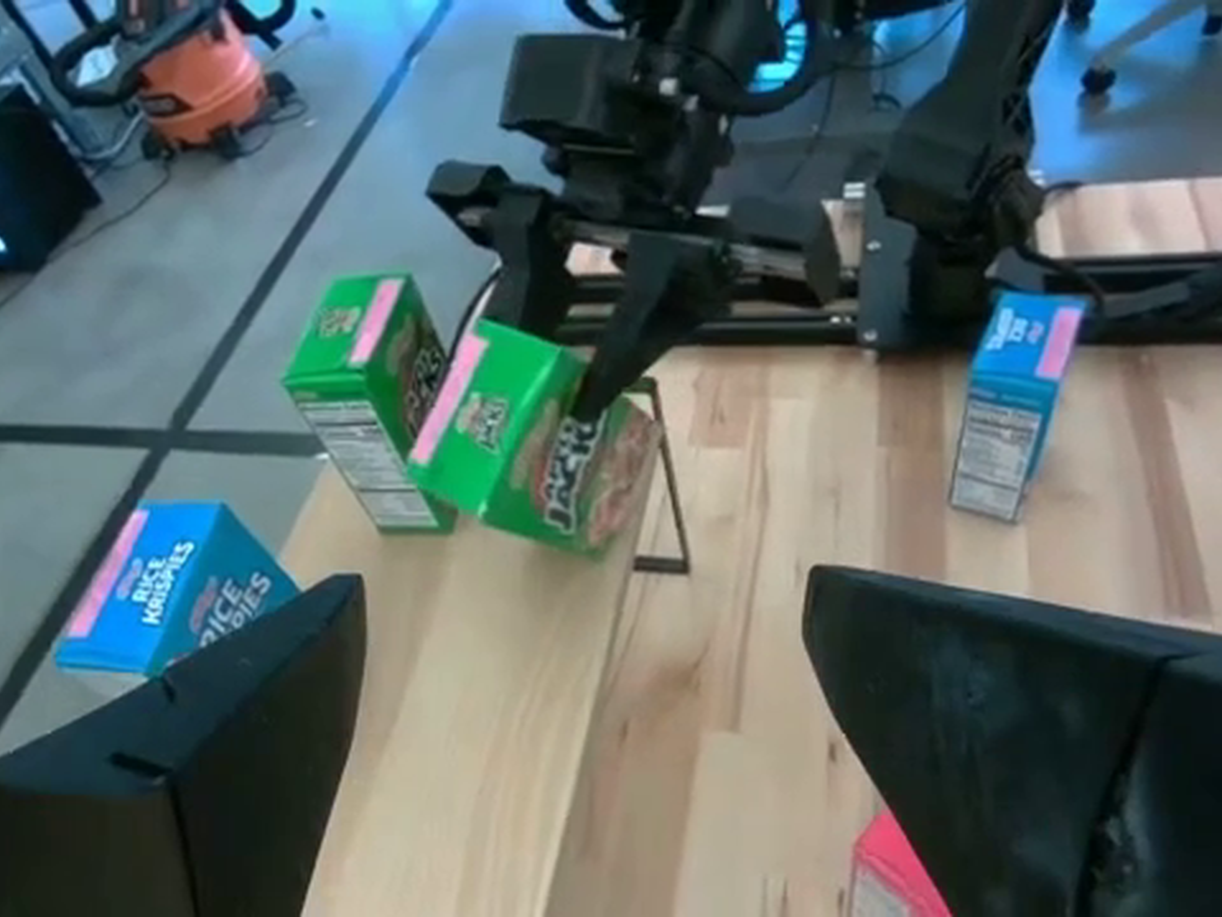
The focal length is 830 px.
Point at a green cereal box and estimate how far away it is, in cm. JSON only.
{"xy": [365, 368], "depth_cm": 35.7}
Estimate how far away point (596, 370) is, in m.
0.333
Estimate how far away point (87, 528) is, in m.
2.057
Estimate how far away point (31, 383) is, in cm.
254.8
